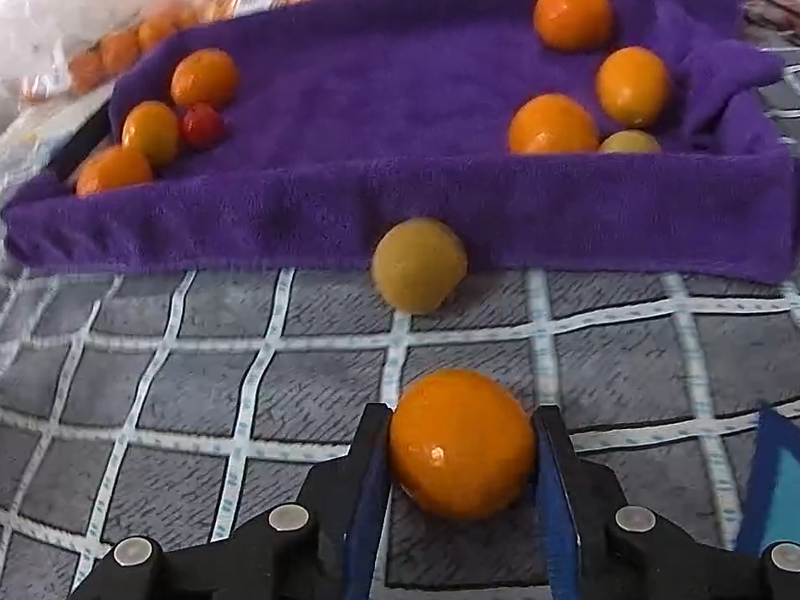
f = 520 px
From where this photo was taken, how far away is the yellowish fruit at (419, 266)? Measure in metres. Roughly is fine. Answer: 0.15
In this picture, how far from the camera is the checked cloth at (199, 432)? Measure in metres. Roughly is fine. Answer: 0.14
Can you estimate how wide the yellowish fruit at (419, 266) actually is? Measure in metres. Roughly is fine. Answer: 0.03
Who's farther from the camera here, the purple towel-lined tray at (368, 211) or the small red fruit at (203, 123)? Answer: small red fruit
